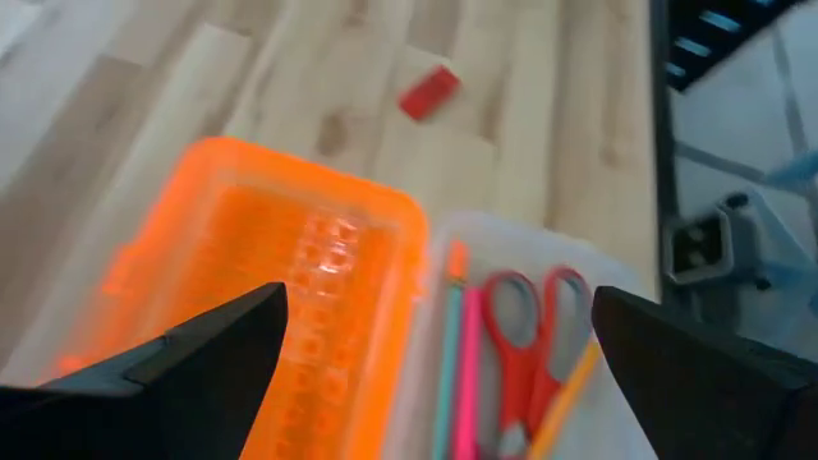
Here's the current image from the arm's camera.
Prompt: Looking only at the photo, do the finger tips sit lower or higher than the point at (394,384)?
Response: higher

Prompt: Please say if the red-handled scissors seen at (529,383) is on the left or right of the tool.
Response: right

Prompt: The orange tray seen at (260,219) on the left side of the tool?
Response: yes

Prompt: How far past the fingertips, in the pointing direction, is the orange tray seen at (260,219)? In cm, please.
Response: 13.3

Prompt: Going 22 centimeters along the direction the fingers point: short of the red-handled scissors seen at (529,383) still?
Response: no

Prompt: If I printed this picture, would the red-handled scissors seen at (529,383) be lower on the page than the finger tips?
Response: yes

